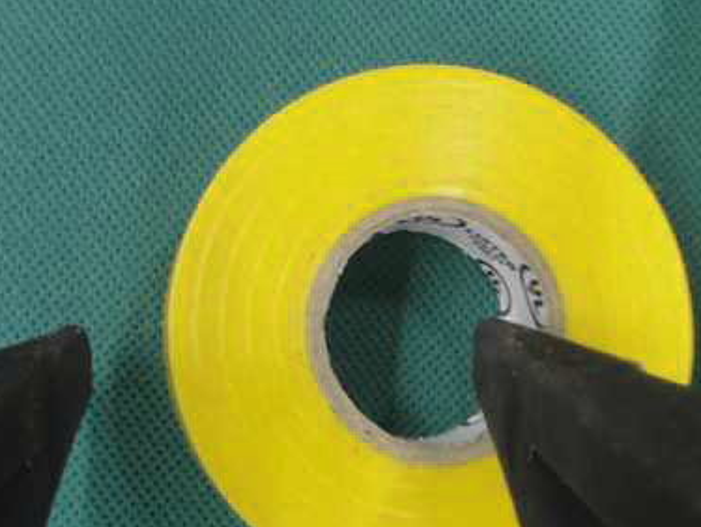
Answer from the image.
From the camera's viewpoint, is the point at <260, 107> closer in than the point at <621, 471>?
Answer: No
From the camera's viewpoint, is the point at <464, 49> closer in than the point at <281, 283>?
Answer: No
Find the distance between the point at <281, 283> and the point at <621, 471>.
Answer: 6.7 cm
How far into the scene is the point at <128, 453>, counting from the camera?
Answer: 17.6 cm
